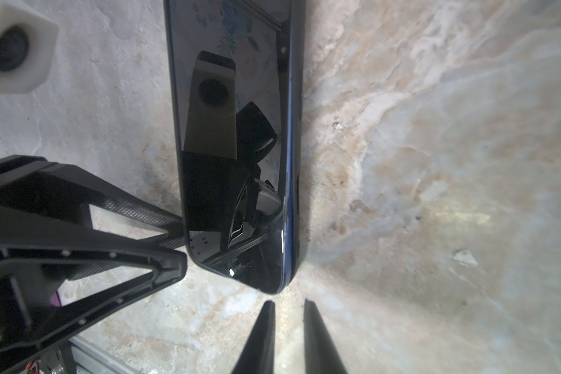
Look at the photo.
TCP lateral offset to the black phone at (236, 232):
Left 2.7 centimetres
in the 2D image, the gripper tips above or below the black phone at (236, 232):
Below
